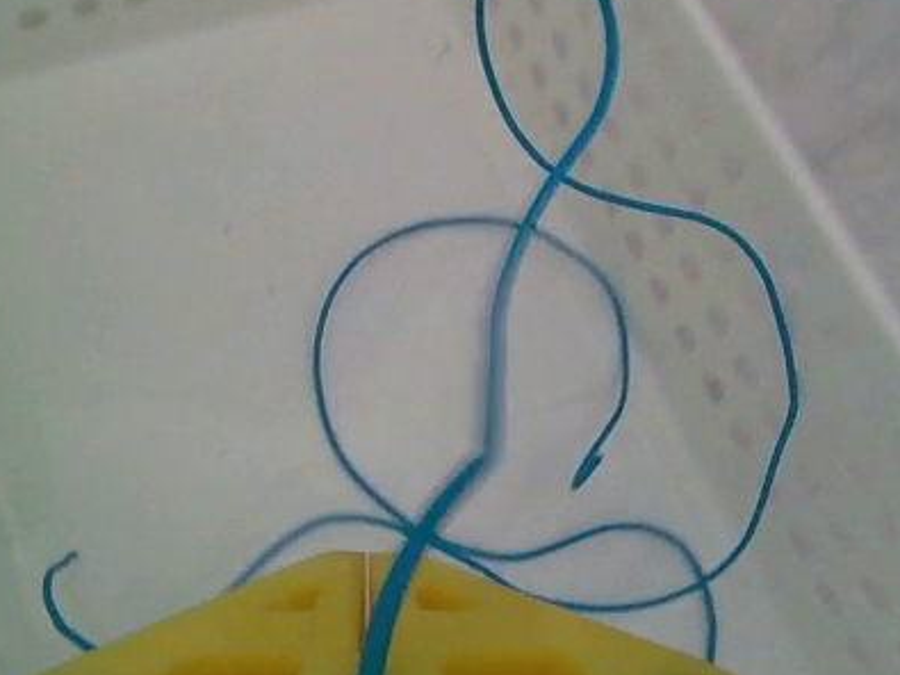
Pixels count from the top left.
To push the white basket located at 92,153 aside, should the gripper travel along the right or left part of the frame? left
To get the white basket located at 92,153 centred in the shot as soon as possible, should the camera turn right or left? left
